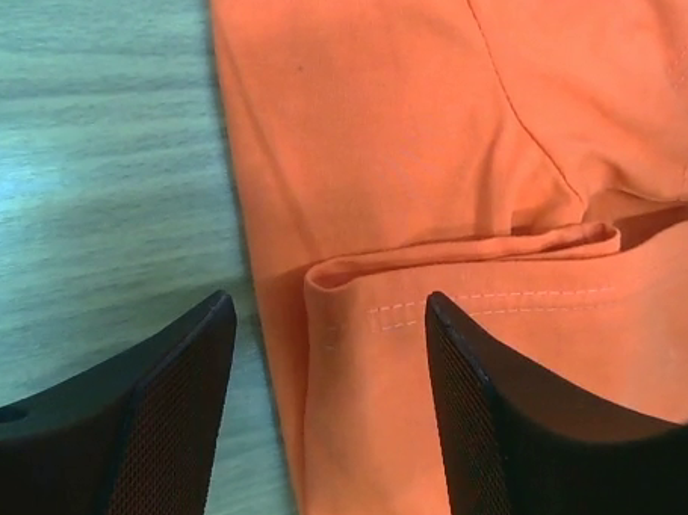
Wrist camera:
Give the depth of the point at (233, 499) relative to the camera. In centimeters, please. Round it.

Close to 19 cm.

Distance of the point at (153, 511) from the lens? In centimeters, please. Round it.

I'd estimate 9 cm.

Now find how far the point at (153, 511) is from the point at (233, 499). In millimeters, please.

I get 98 mm.

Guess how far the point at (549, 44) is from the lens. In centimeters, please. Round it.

The depth is 19 cm.

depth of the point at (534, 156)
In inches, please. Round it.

Estimated at 7 in.

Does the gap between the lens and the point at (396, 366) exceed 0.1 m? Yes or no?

Yes

